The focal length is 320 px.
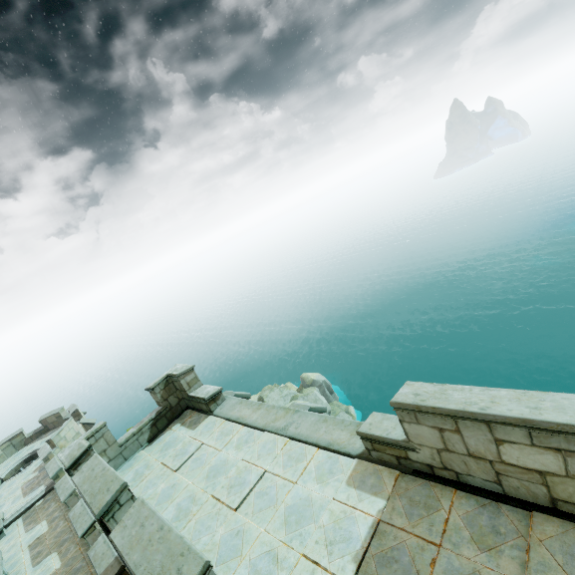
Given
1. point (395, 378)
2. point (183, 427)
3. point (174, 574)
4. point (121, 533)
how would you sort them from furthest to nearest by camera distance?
point (395, 378), point (183, 427), point (121, 533), point (174, 574)

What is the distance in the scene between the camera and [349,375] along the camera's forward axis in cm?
5398

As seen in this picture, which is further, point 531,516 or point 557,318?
point 557,318

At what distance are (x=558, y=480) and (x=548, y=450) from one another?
44 cm

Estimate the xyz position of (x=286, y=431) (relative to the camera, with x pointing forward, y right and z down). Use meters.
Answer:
(7.35, -0.03, 3.32)

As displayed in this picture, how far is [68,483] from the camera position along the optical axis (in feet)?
51.2

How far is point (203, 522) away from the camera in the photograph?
6043mm

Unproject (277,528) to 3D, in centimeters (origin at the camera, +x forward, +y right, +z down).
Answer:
(529, -17, 400)

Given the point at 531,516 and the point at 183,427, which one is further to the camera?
the point at 183,427

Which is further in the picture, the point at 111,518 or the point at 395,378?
the point at 395,378

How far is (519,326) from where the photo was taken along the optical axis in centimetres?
5359

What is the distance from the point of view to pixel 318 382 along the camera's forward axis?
40.0 meters

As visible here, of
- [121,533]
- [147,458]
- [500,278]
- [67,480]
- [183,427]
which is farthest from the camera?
[500,278]

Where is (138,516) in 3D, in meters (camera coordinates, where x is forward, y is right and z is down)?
(4.92, -2.33, 3.58)

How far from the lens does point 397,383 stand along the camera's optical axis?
49.5 m

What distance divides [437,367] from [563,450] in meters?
50.9

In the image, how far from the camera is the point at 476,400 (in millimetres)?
4219

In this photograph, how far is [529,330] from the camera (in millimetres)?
52654

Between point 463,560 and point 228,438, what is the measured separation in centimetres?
559

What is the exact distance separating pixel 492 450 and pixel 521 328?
60981 millimetres

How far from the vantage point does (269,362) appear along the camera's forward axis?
7619cm

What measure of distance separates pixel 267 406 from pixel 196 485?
8.07 ft

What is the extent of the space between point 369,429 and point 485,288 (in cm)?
7081
